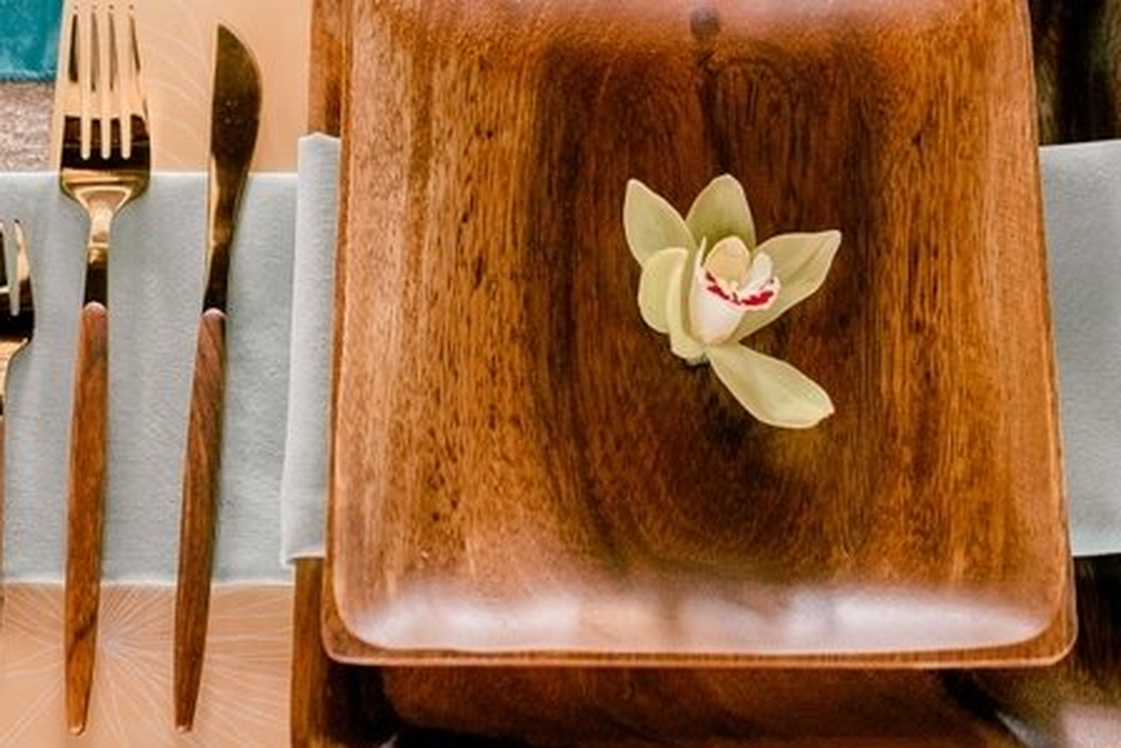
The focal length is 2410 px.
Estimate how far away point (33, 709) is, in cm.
69.4
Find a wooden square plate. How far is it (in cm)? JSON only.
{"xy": [809, 709], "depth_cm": 66.7}
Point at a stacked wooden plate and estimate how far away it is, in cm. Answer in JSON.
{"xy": [631, 461], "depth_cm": 63.9}
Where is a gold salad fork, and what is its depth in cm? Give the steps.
Position in the image: (96, 191)
Endpoints: (76, 726), (108, 8)
Size in pixels = sqrt((108 - 76)**2 + (726 - 8)**2) = 719 px
Real size ~ 21.7 cm
Distance = focal length * real size / size in pixels = 2410 * 21.7 / 719 = 72.7 cm
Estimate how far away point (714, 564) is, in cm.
62.7
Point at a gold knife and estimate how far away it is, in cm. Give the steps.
Position in the image: (213, 361)
Endpoints: (181, 729), (228, 26)
Size in pixels = sqrt((228 - 181)**2 + (729 - 26)**2) = 705 px
Real size ~ 20.4 cm
Distance = focal length * real size / size in pixels = 2410 * 20.4 / 705 = 69.7 cm
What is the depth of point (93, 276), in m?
0.713
